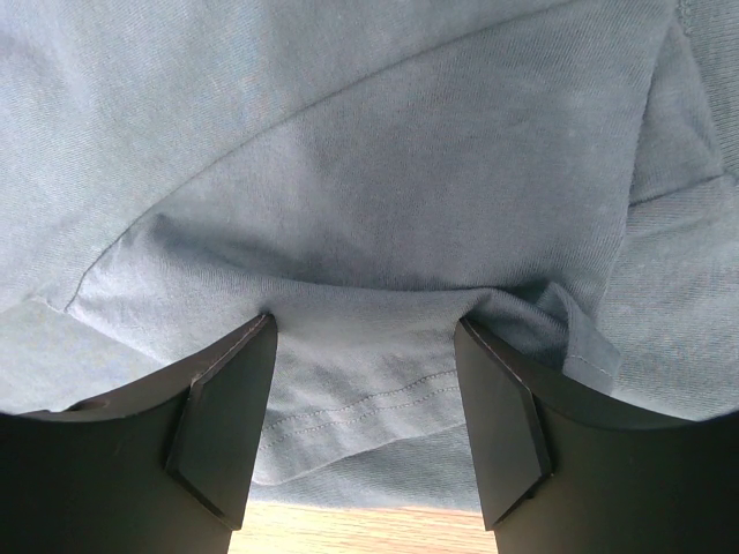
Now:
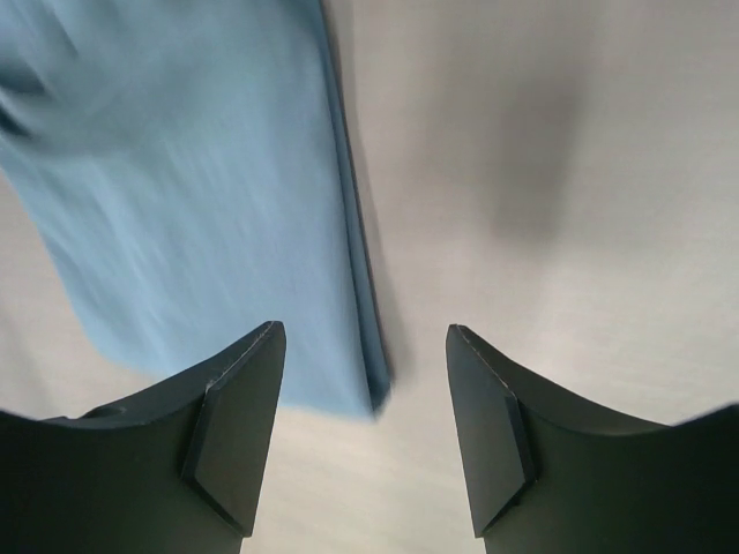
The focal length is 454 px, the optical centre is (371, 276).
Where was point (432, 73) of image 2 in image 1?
out of view
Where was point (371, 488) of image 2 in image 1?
hidden
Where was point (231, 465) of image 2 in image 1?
on the gripper
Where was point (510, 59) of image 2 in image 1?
out of view
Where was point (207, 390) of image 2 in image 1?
on the gripper
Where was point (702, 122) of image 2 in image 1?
out of view
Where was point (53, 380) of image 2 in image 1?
out of view
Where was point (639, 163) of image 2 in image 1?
out of view
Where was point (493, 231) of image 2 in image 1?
out of view
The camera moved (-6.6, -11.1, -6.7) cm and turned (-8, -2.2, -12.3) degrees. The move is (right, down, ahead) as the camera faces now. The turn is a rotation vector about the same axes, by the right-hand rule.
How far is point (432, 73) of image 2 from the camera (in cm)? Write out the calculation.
Same point in image 1: out of view, so can't triangulate
Depth: about 16.7 cm
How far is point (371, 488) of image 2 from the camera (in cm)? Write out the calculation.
Same point in image 1: hidden, so can't triangulate
Depth: about 28.7 cm
